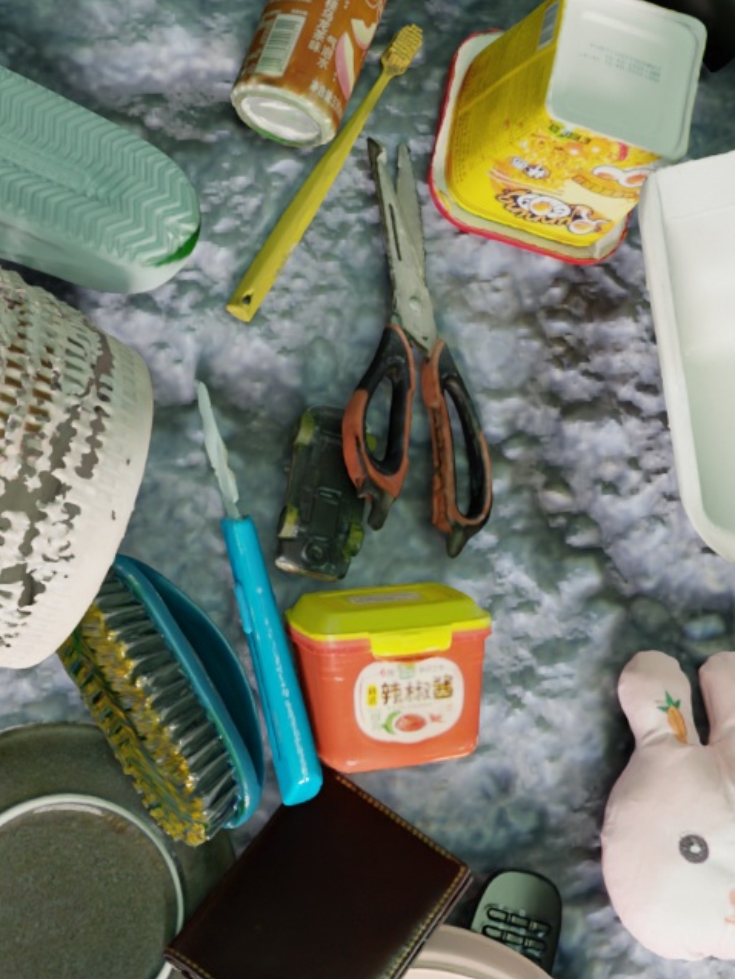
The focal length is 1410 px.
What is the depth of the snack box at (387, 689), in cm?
68.8
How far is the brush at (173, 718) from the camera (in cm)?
66.8
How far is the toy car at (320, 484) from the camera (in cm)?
70.9
